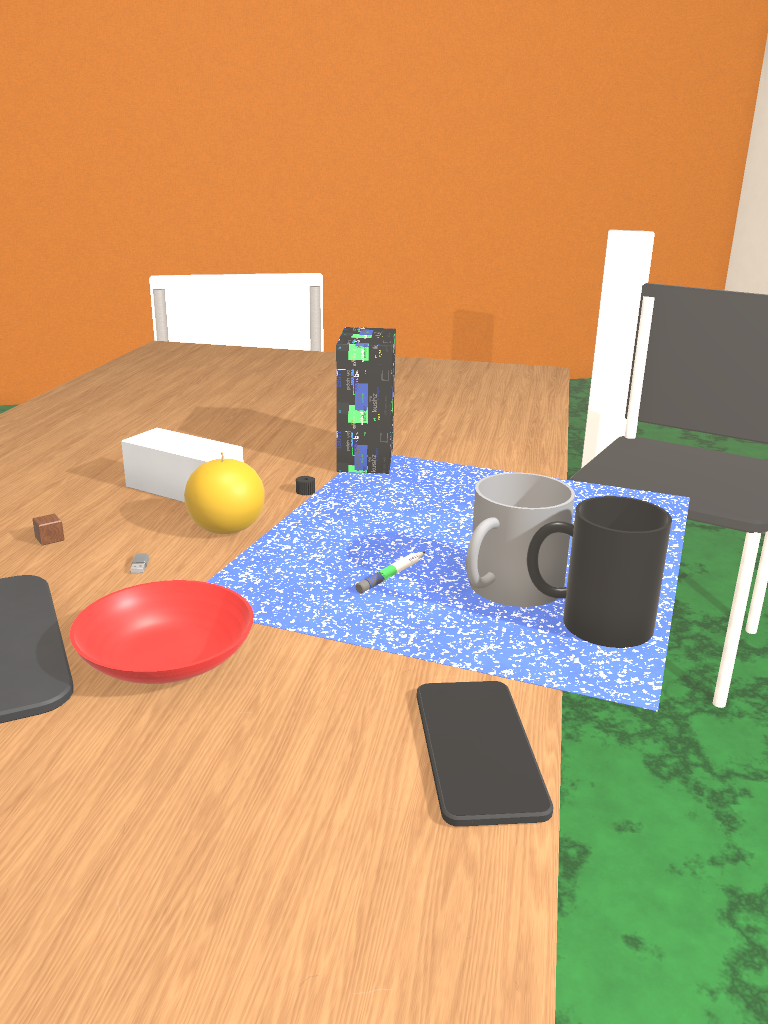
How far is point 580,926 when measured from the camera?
142.3cm

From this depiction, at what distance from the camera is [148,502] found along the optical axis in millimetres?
1006

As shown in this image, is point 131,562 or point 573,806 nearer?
point 131,562

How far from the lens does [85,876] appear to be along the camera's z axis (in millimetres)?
501

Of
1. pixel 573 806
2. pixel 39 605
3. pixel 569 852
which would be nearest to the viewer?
pixel 39 605

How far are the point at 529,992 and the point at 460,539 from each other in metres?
0.534

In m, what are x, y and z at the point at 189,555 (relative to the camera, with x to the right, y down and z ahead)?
(-0.195, 0.044, 0.883)

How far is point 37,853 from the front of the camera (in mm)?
517

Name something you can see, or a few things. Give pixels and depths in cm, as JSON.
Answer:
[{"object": "bowl", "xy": [162, 630], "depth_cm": 74.2}, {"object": "mug", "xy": [516, 535], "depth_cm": 77.2}]

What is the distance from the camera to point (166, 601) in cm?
75.8

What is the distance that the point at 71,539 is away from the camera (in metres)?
0.912

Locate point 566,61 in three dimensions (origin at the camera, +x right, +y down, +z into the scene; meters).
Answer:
(0.836, -2.065, 4.028)

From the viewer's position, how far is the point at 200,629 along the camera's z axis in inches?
29.21

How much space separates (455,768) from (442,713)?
6.0 centimetres

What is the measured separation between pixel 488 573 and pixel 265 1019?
445 millimetres

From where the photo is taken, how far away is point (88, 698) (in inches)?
25.90

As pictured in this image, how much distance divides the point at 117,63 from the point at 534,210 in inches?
77.73
